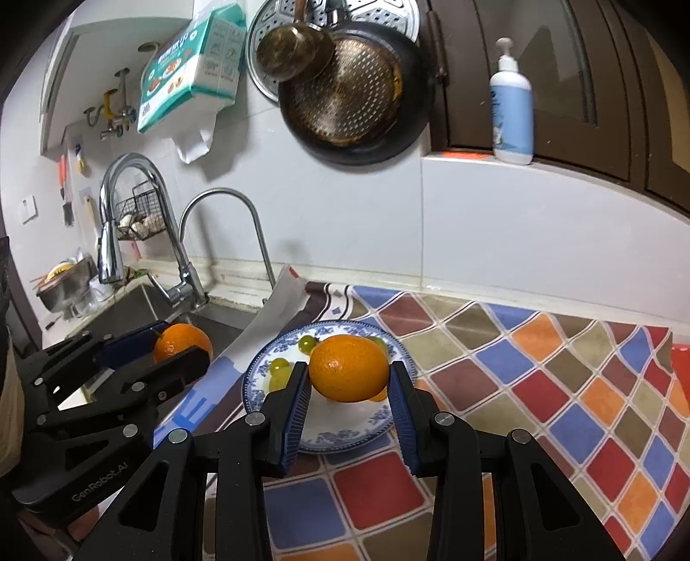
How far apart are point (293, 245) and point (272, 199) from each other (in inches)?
3.81

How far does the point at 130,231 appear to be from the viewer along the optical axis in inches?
21.20

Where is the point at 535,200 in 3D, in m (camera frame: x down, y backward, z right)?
(-0.129, -0.277, 0.252)

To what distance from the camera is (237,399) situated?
0.312 m

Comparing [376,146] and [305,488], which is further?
[376,146]

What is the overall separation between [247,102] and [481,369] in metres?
0.571

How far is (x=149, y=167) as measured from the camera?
36.5 centimetres

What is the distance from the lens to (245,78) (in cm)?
32.7

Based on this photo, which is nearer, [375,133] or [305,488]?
[305,488]

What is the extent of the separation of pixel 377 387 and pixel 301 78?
36.2 cm

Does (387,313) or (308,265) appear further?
(308,265)

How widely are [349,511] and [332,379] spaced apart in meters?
0.180

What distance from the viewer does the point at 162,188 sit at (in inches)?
16.53

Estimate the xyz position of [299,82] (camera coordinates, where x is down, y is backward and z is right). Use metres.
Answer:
(-0.287, -0.267, -0.067)

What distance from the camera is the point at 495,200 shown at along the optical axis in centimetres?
30.4

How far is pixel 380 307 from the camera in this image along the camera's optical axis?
0.434 meters

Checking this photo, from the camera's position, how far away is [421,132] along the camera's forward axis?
11.53 inches
